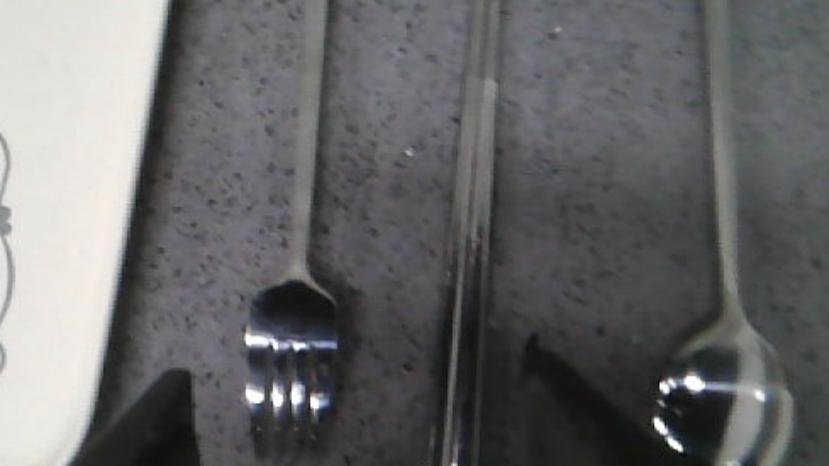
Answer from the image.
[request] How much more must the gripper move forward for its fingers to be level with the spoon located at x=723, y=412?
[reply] 3.8 inches.
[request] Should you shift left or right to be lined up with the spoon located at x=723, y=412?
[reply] Right.
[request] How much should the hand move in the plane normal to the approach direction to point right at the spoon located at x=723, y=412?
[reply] 3.9 inches right, 2.5 inches down.
